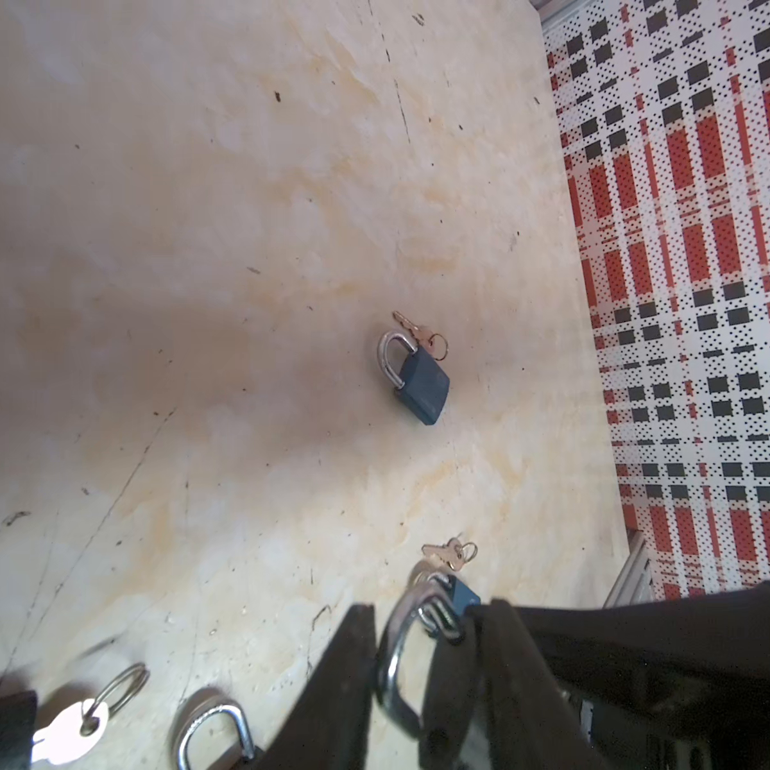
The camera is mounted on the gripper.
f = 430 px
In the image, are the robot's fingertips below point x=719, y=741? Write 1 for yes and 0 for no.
0

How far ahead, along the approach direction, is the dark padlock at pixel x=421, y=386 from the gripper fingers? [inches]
7.4 in

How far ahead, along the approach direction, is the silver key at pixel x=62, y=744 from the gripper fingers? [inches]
0.6 in

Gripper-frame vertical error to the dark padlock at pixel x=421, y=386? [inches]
1.6 in down

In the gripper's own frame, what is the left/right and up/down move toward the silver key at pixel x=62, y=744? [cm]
11.6 cm left, then 7.1 cm down

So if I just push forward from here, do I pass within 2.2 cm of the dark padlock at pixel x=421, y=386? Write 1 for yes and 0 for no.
0

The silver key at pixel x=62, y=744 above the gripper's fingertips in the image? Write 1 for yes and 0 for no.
0

